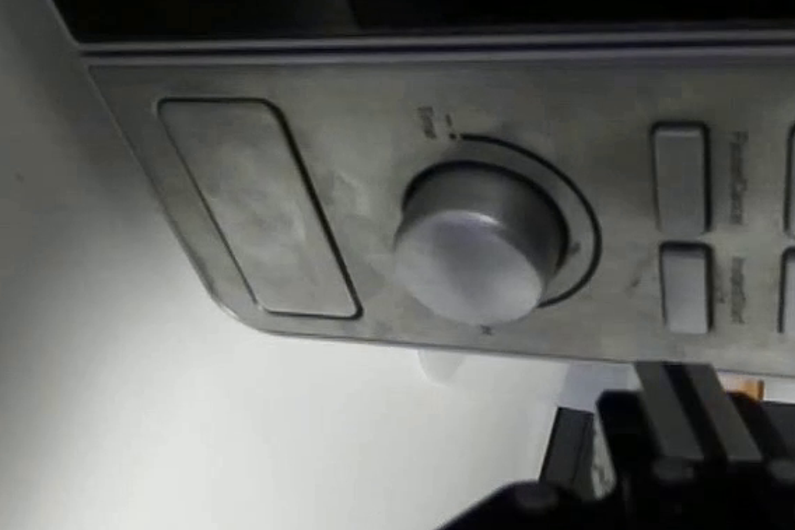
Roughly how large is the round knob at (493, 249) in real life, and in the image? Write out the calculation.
Physical size ≈ 2.8 cm
Endpoints: (403, 221), (556, 269)
Size in pixels = √((556 − 403)² + (269 − 221)²) = 160 px
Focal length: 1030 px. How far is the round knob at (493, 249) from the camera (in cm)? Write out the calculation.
Distance from the camera = focal length × physical size / size in pixels = 1030 × 2.8 / 160 = 18.0 cm
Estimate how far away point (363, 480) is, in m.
0.34
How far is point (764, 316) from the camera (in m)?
0.18
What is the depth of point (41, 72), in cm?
19.2
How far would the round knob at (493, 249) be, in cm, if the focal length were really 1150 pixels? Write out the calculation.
Distance from the camera = focal length × physical size / size in pixels = 1150 × 2.8 / 160 = 20.1 cm
